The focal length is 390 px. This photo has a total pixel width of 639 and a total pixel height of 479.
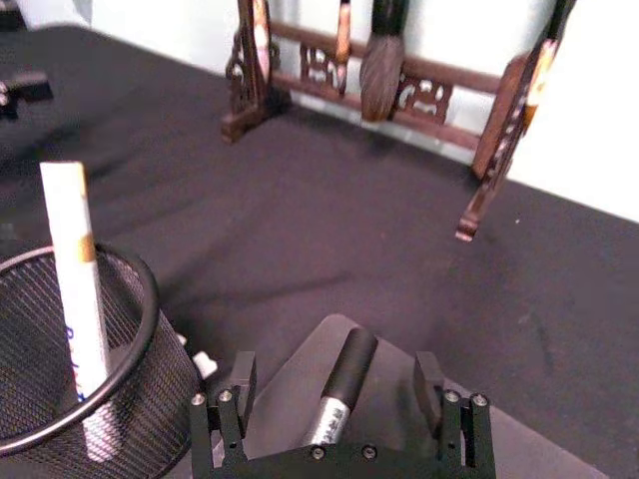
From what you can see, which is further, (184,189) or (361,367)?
(184,189)

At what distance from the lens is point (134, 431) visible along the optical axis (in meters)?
0.161

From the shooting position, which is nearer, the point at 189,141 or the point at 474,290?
the point at 474,290

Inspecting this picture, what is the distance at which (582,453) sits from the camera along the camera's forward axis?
0.660 ft

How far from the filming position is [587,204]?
329 millimetres

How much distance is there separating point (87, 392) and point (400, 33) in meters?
0.283

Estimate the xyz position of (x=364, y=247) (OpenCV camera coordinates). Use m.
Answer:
(0.037, 0.006, 0.303)

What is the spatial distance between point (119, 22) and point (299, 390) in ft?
2.074

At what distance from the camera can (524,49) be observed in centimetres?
29.3

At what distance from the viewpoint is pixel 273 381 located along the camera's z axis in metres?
0.230

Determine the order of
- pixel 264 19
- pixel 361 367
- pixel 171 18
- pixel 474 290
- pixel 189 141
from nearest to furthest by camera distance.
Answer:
pixel 361 367
pixel 474 290
pixel 264 19
pixel 189 141
pixel 171 18

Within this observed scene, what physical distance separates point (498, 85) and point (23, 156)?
1.434 ft

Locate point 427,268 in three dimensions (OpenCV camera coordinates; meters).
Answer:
(0.081, 0.021, 0.287)

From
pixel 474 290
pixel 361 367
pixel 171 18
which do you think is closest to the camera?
pixel 361 367

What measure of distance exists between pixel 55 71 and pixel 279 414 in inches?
22.31

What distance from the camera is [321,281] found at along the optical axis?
281mm

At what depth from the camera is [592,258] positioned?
29.0 cm

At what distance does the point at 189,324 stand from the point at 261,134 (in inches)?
9.16

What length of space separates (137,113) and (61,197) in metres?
0.339

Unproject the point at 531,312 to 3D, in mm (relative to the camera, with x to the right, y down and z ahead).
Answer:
(143, 49, 259)

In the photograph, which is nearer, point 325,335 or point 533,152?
point 325,335

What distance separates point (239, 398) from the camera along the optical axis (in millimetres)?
142

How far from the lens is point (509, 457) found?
200 mm
